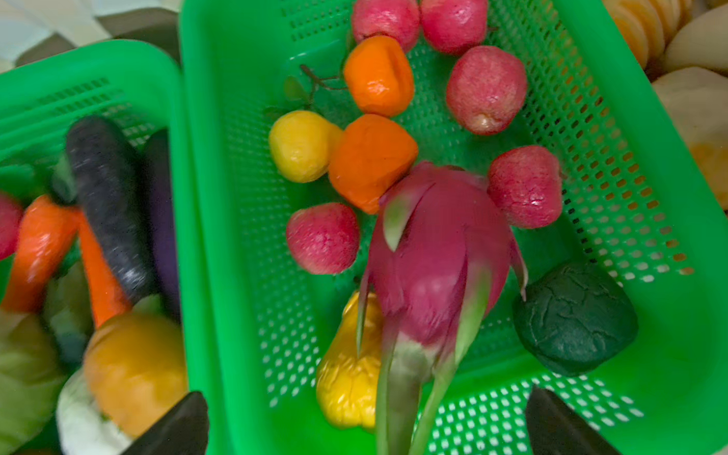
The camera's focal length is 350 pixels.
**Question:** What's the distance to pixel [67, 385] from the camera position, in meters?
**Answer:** 0.253 meters

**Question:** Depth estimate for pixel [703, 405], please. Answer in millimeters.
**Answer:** 161 millimeters

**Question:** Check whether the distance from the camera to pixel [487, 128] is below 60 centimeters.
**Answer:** yes

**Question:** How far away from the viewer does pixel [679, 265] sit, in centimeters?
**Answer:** 18.5 centimeters

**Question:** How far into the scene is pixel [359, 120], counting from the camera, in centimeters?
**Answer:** 24.9 centimeters

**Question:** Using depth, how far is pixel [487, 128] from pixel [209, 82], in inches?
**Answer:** 8.1 inches

